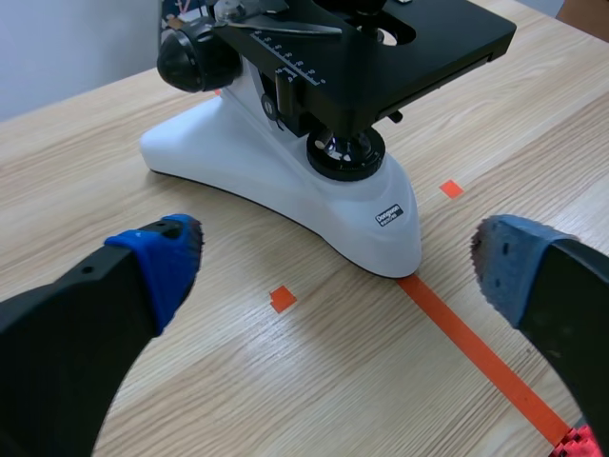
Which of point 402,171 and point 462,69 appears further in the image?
point 402,171

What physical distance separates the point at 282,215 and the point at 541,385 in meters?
0.260

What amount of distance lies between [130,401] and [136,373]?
20 millimetres

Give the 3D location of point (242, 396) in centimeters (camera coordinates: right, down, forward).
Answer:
(-4.9, 12.0, 27.7)

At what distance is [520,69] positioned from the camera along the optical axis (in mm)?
524

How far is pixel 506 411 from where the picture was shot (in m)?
0.274

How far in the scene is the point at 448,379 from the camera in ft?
0.939

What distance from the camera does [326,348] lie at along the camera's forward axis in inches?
11.75

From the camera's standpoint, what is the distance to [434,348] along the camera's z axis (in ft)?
0.983

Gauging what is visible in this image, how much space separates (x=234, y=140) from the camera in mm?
345

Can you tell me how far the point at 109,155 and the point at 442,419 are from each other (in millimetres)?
416

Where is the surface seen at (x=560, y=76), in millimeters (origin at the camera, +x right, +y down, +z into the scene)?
(352, -221, 514)

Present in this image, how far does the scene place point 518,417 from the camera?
271 mm

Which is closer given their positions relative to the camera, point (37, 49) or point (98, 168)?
point (98, 168)

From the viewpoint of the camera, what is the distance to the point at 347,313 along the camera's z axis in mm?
315

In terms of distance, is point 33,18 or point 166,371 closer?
point 166,371

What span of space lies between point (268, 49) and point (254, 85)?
114 mm

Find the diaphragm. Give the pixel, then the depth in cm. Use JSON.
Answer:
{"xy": [348, 169], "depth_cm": 29.5}
